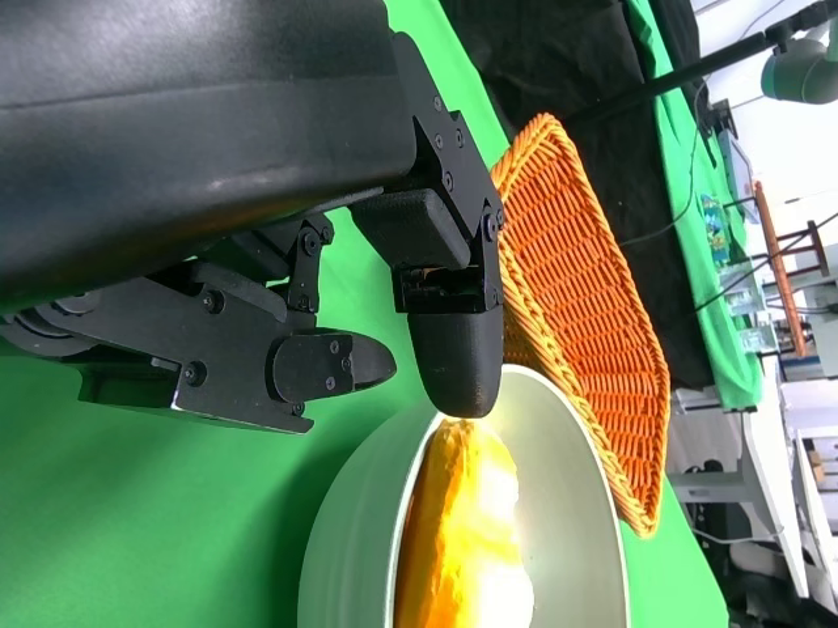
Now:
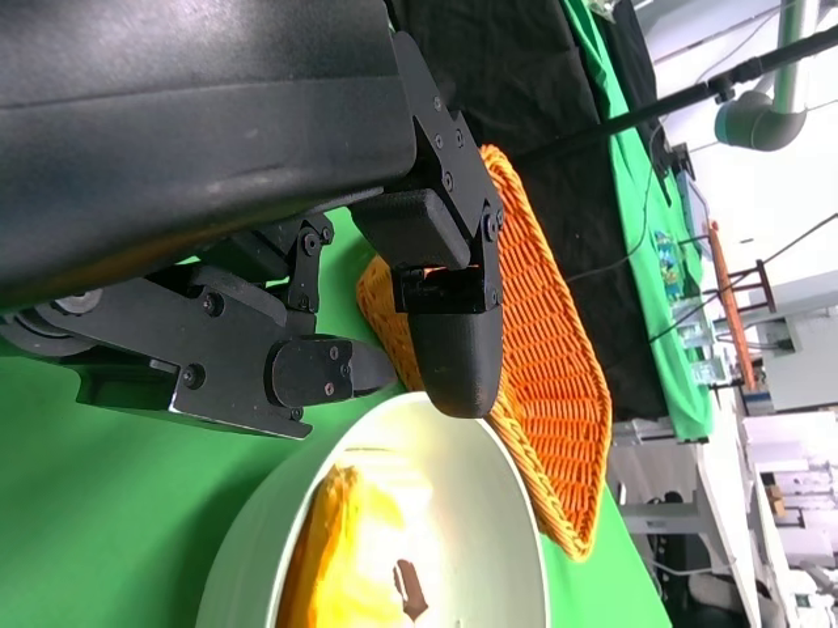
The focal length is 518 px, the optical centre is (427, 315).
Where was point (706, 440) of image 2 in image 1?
[754, 409]
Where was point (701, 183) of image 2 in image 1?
[743, 142]
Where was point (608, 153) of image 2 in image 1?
[653, 115]
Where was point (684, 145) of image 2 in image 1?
[725, 102]
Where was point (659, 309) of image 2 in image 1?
[706, 276]
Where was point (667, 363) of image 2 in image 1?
[713, 331]
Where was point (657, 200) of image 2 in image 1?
[703, 162]
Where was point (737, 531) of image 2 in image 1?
[784, 500]
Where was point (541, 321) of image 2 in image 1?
[597, 294]
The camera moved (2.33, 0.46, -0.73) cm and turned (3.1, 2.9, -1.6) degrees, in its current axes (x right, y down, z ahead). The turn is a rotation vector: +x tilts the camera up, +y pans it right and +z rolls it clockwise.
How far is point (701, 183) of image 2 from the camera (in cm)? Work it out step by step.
Same point in image 1: (743, 142)
Lens distortion: small
Without the rotation = (743, 142) rotated by (-3.1, -2.9, 1.6) degrees = (708, 185)
Parallax in x = 708 - 701 = 7 px, too small to triangulate
Estimated depth ~ 182.8 cm
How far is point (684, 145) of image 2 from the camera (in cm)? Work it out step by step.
Same point in image 1: (725, 102)
Lens distortion: small
Without the rotation = (725, 102) rotated by (-3.1, -2.9, 1.6) degrees = (691, 147)
Parallax in x = 691 - 684 = 7 px, too small to triangulate
Estimated depth ~ 169.0 cm
